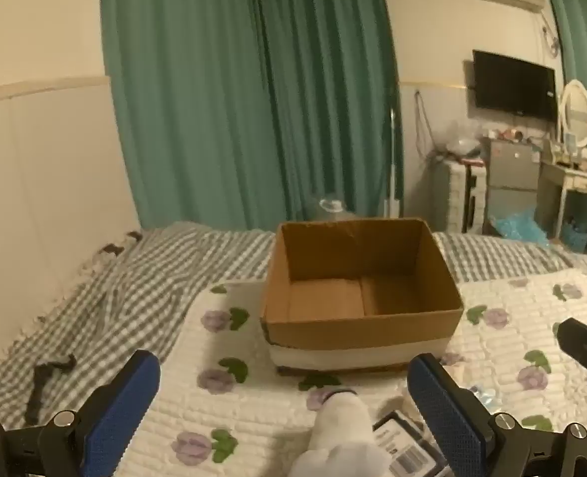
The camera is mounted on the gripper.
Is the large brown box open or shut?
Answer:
The large brown box is open at the top.
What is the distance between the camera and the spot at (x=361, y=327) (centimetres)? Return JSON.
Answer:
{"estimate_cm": 28.8}
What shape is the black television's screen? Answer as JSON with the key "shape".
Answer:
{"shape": "rectangular"}
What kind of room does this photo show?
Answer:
It shows a bedroom.
